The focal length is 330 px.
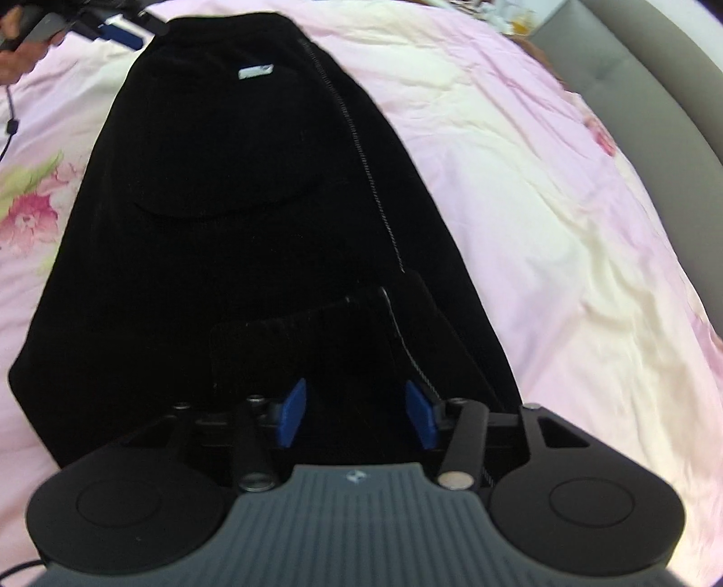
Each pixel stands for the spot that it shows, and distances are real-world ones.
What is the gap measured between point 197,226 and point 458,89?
0.45 metres

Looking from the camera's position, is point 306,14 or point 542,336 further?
point 306,14

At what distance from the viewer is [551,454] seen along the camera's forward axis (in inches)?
2.37

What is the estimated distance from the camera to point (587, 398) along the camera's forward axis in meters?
0.25

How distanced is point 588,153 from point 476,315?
0.53 meters

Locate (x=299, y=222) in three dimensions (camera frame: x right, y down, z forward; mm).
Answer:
(-29, -46, 185)

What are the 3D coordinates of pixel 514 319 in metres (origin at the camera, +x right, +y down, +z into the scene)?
(0.135, 0.012, 0.264)

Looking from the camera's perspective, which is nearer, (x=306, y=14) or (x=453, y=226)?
(x=453, y=226)

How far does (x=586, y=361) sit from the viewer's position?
0.27 metres

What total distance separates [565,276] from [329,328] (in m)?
0.26

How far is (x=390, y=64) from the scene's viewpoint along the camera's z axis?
0.40 metres

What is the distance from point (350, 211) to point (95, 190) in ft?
0.55

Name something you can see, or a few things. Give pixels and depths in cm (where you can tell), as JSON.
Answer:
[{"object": "pants", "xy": [235, 203], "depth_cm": 18.4}, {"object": "white label", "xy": [255, 71]}]

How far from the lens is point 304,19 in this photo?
378 millimetres

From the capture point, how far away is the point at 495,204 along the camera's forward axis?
320 mm

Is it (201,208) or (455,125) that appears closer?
(201,208)

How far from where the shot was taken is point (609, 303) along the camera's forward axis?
289mm

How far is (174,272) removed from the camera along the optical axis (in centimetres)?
16.5
